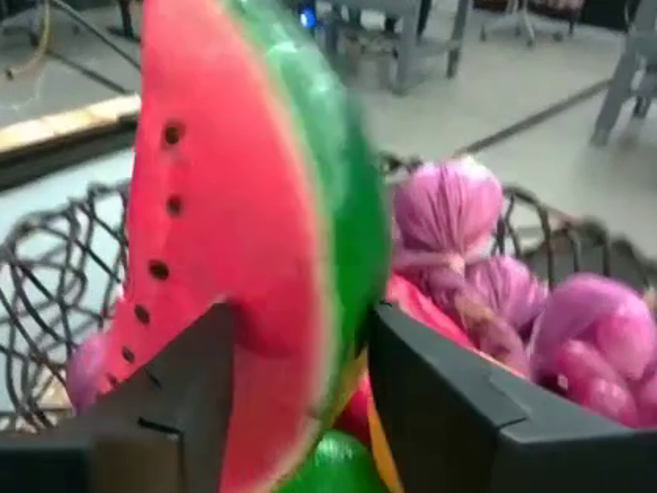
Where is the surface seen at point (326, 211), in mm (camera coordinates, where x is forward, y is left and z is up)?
(87, 1, 6)

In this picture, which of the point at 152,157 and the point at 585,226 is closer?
the point at 152,157

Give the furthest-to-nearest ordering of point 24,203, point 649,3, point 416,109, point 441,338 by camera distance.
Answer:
point 416,109, point 649,3, point 24,203, point 441,338

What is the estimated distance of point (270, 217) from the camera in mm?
88

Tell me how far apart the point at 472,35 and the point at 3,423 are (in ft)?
14.85

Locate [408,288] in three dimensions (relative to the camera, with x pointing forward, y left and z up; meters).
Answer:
(0.235, -0.035, -0.018)

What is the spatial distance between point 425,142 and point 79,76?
2.27 meters

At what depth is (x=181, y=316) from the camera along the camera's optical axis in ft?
0.34

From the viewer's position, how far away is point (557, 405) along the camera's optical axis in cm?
6.9

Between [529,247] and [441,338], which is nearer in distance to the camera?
[441,338]

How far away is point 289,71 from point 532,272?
0.22 meters

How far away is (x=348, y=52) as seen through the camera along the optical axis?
12.212 ft

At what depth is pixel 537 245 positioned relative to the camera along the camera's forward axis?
27.9 cm

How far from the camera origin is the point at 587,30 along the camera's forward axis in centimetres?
424.1

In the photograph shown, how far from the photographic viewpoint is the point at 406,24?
3.06 m

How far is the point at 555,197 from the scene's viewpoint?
220.4 cm

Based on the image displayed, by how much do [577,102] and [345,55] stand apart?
152.8 centimetres

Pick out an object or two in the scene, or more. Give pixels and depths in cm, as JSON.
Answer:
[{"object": "watermelon slice", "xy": [235, 262], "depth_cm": 9.4}]
